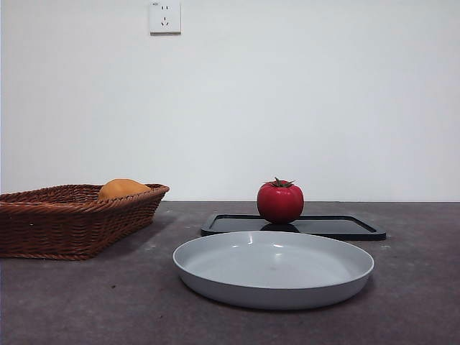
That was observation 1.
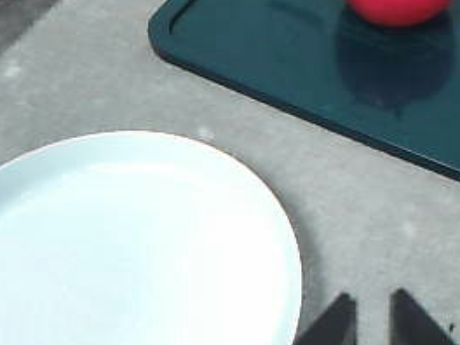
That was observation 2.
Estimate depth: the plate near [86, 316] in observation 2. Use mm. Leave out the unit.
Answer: 381
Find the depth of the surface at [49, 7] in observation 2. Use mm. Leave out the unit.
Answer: 514
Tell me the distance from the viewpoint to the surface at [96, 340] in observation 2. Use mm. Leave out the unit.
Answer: 374
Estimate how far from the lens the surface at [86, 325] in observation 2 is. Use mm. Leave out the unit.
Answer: 379
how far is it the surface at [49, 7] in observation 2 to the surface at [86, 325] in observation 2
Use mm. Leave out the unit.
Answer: 224
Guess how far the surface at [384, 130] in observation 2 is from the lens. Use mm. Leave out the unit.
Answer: 419
